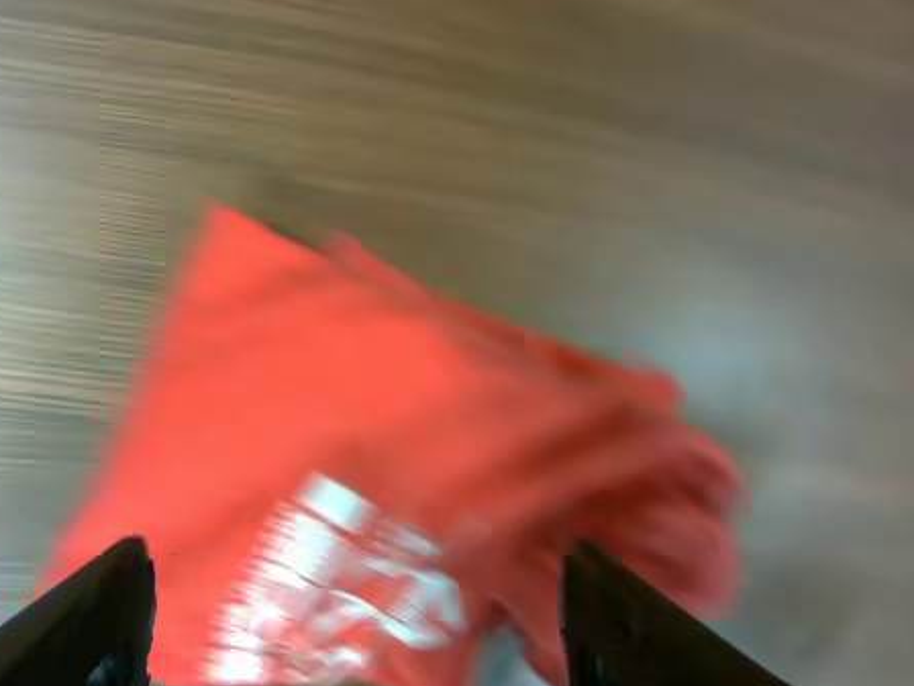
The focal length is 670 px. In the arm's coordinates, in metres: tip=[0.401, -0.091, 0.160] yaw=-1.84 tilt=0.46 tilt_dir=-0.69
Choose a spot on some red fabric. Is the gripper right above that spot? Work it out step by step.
Red fabric: pixel (341, 393)
Going straight down, the gripper lands at: (273, 403)
Error right in the picture ≈ 0.028 m
Error up in the picture ≈ 0.005 m
Picture right, in the arm's axes = (cos(yaw), sin(yaw)) = (cos(-1.84), sin(-1.84)) = (-0.266, -0.964)
Picture up, in the arm's axes = (-sin(yaw), cos(yaw)) = (0.964, -0.266)
Move = error right × picture right + error up × picture up = 0.028 × (-0.266, -0.964) + 0.005 × (0.964, -0.266) = (-0.003, -0.028) m
Target = tip + move = (0.401, -0.091) + (-0.003, -0.028) = (0.398, -0.119) m
Distance to move = √((-0.003)² + (-0.028)²) = 0.028 m
Lined up (within 0.02 m)? 0.028 ≥ 0.02, so no
